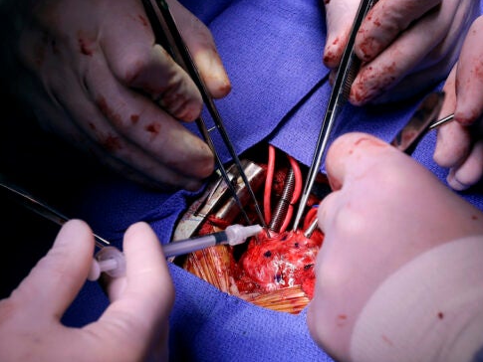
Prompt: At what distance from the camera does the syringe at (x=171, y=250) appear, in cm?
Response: 25.5 cm

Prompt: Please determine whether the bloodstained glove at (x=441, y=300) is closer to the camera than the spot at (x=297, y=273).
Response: yep

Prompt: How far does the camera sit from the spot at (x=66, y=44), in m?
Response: 0.274 m

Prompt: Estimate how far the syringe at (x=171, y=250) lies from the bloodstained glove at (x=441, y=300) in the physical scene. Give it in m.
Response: 0.135 m

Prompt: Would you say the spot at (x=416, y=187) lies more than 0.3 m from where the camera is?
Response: nope

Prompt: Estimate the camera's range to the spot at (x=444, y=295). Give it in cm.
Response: 18.8 cm

